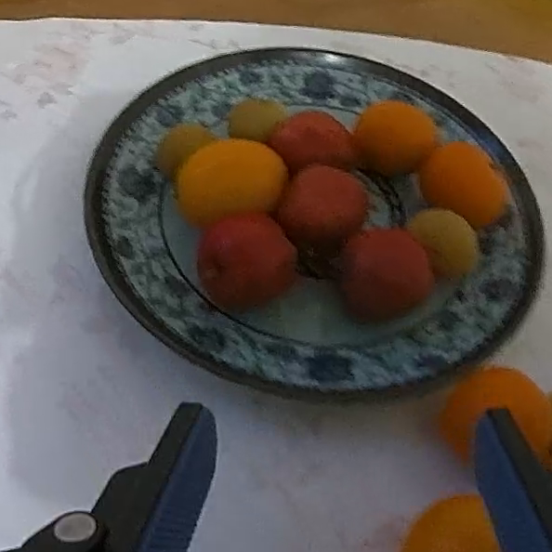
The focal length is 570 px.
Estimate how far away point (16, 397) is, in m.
0.16
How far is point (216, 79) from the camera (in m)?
0.24
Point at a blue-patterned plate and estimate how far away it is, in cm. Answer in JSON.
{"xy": [299, 347], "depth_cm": 18.3}
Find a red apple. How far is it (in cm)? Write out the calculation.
Location: (248, 258)
Opposite edges: (201, 282), (287, 239)
Span in the image = sqrt((287 - 201)**2 + (282 - 239)**2) = 96 px
Physical span ~ 3.0 cm
Distance = focal length * physical span / span in the image = 570 * 3.0 / 96 = 17.8 cm
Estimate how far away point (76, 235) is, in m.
0.20
